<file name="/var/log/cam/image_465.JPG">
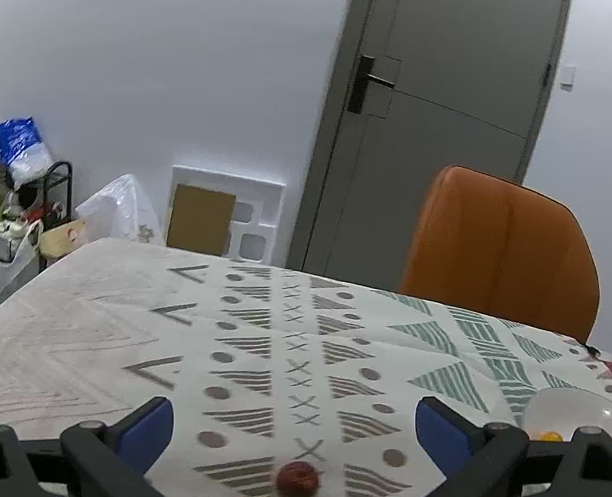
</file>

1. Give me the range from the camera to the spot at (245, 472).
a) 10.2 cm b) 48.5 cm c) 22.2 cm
c
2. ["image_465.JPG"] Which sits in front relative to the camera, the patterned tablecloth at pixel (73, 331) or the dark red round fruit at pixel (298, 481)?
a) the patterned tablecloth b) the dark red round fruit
b
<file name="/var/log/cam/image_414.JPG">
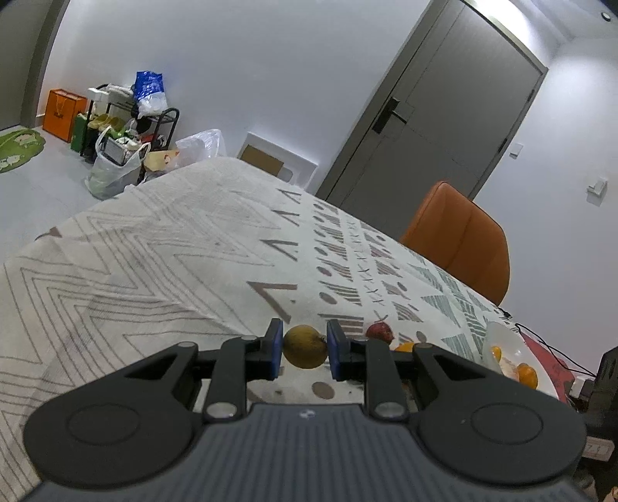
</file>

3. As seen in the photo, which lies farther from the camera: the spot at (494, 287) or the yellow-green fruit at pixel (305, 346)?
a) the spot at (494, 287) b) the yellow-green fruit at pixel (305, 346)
a
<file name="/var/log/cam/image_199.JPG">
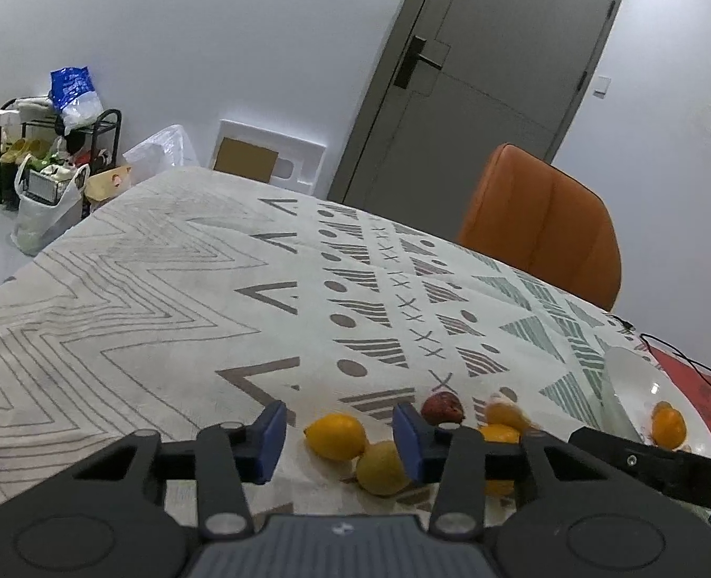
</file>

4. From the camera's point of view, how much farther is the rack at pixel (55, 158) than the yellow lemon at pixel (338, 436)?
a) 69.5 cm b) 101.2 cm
b
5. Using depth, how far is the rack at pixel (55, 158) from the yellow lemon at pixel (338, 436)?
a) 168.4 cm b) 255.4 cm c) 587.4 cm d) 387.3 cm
a
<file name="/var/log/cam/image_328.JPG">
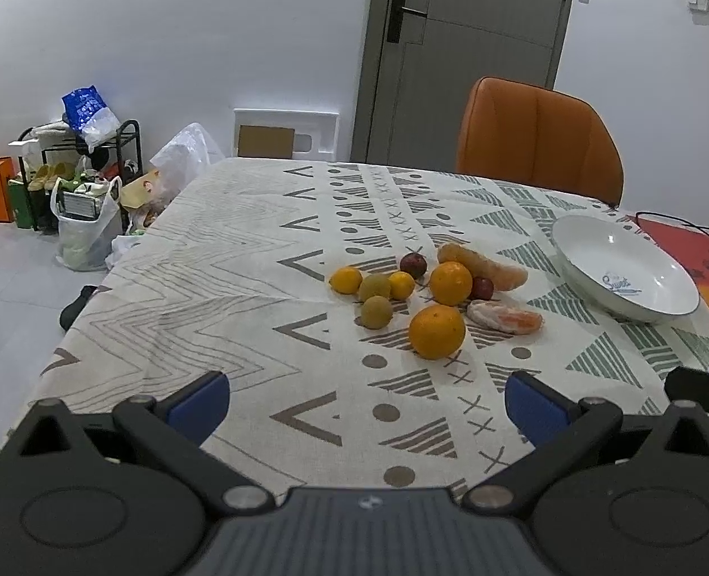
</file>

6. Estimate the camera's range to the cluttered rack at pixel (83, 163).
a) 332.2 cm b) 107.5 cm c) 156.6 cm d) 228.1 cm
c
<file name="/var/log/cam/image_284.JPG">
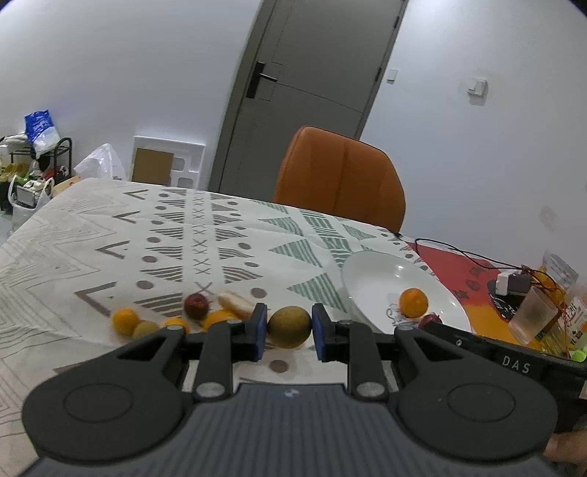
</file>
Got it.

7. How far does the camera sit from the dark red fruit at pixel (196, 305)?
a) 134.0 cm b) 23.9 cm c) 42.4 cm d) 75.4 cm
b
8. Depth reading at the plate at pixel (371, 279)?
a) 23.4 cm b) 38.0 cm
b
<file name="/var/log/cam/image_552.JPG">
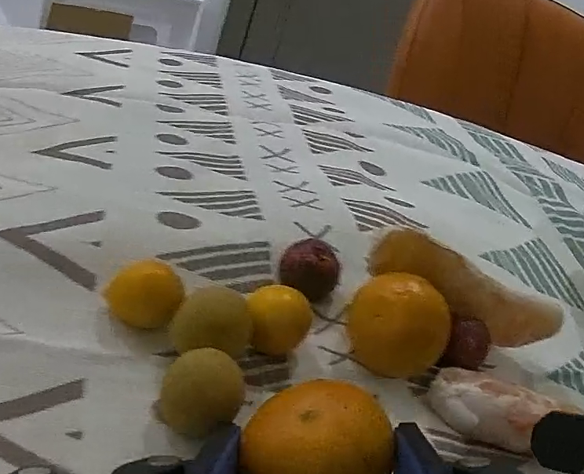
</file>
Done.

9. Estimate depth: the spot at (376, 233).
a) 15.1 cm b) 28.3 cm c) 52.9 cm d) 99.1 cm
b
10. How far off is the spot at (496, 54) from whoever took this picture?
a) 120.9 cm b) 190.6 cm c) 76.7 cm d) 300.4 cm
c
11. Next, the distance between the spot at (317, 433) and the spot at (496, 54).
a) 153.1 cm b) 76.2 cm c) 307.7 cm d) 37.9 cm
b
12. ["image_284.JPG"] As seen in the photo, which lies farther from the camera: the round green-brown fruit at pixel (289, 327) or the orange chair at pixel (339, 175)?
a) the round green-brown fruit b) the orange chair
b
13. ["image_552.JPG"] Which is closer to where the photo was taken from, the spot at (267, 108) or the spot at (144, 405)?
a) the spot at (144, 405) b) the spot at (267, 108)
a
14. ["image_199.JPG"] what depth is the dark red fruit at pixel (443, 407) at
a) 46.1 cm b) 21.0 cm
b
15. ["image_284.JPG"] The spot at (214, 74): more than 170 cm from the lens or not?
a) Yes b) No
b
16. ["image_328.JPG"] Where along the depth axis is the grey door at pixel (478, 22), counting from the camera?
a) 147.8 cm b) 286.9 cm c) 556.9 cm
a
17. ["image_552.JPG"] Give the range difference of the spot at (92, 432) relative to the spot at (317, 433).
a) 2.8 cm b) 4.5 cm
a
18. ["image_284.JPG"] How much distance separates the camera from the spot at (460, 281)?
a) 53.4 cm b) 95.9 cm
a
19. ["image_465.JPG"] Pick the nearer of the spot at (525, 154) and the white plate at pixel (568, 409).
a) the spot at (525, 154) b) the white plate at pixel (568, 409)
b
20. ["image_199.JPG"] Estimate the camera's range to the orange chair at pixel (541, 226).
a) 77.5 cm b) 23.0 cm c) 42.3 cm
a
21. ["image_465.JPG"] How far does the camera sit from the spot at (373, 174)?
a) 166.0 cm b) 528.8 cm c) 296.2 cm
a
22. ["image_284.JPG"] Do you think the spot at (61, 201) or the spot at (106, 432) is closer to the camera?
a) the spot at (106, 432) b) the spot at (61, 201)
a
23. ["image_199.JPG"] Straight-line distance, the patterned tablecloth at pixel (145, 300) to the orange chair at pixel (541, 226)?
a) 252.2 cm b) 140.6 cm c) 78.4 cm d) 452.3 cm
c
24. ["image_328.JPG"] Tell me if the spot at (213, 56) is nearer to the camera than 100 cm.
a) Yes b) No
b
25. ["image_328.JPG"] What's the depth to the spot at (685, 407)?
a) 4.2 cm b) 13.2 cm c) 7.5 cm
c
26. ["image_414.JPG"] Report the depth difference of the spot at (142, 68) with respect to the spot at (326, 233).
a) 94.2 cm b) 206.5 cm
a
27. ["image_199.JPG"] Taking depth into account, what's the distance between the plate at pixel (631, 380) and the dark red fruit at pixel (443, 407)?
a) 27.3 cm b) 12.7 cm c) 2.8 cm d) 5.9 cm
a
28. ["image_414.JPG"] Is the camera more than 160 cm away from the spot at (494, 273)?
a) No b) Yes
a
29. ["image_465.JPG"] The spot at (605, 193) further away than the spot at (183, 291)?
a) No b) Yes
b
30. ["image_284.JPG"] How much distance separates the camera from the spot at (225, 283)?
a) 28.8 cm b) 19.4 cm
a
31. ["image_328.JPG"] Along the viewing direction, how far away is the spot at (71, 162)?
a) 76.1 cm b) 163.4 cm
b
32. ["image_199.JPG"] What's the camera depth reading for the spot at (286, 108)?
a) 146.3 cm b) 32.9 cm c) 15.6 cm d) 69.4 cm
a
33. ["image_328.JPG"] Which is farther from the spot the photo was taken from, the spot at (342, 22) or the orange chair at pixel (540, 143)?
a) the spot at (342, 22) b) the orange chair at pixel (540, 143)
a
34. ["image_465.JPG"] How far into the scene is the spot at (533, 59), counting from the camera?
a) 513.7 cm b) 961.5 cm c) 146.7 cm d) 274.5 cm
c
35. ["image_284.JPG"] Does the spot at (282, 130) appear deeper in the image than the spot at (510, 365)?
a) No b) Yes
b
